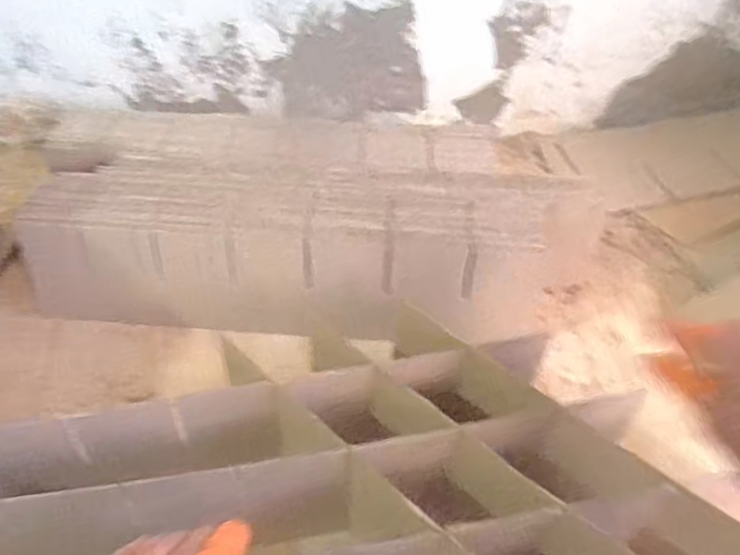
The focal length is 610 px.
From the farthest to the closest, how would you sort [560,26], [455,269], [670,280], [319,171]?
1. [560,26]
2. [670,280]
3. [319,171]
4. [455,269]

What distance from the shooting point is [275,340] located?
0.664 meters

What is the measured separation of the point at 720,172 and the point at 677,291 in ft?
0.964

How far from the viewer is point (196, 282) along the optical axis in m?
0.656

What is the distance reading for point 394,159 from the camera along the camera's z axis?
720 millimetres

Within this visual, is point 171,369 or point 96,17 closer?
point 171,369

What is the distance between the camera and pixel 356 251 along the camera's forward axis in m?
0.628

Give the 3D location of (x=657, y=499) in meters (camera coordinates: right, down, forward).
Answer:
(0.200, 0.156, 0.459)

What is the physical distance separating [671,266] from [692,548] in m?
0.418

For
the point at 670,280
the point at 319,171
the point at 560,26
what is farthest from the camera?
the point at 560,26

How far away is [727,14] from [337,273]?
69.5 cm

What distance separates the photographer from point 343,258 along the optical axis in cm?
63.2

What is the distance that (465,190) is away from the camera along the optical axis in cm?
68.3

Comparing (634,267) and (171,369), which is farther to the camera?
(634,267)

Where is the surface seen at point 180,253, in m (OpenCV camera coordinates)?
(-0.203, -0.026, 0.639)

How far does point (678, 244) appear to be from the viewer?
82.4cm

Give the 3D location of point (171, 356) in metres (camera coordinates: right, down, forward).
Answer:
(-0.220, 0.087, 0.661)

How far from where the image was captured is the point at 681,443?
1.369 feet

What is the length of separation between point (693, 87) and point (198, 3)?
73.4cm

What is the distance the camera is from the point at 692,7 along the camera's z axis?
90.9 centimetres

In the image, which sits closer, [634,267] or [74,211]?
[74,211]

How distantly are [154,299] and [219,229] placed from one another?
0.419 ft

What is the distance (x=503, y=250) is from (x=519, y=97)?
0.411m
